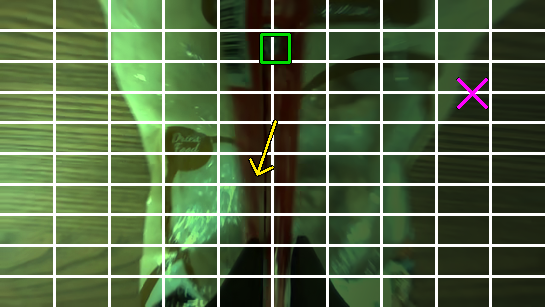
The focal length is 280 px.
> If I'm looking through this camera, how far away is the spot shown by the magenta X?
12.2 cm
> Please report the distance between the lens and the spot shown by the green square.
9.2 cm
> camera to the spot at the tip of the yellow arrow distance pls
11.6 cm
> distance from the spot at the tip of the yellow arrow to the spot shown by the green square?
5.0 cm
